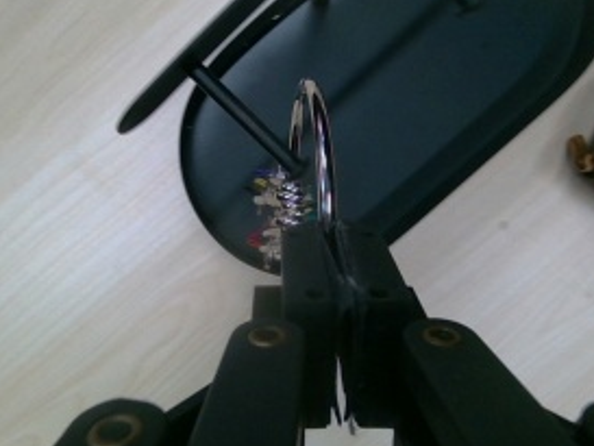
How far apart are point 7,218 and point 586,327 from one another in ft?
1.317

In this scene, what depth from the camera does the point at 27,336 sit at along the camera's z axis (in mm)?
304

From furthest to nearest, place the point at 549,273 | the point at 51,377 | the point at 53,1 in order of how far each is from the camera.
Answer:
the point at 549,273 > the point at 51,377 > the point at 53,1

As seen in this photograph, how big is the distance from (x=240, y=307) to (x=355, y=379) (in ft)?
0.784

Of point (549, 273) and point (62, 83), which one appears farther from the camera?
point (549, 273)

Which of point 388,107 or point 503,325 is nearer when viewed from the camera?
point 388,107

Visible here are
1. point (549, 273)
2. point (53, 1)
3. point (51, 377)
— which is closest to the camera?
point (53, 1)

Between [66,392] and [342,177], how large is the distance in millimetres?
235

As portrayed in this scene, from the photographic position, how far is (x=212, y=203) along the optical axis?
0.305 metres

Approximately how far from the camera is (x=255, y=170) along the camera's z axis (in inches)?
11.97

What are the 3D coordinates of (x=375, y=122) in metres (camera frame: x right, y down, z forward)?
(0.050, -0.065, 0.309)

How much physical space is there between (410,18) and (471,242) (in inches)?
5.99

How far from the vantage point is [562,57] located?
1.030 feet

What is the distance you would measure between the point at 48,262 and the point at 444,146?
270 mm

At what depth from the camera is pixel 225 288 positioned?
1.025 ft

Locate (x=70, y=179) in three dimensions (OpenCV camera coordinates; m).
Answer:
(-0.144, -0.028, 0.297)

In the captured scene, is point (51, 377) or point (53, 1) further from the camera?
point (51, 377)

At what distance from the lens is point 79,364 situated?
30.9 centimetres

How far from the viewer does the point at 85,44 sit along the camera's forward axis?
289 millimetres

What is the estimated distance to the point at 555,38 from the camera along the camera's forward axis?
0.313 meters

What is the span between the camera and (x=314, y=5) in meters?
0.295

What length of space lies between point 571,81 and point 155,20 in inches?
10.62

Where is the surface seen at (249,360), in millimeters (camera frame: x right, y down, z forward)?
(-7, 19, 66)
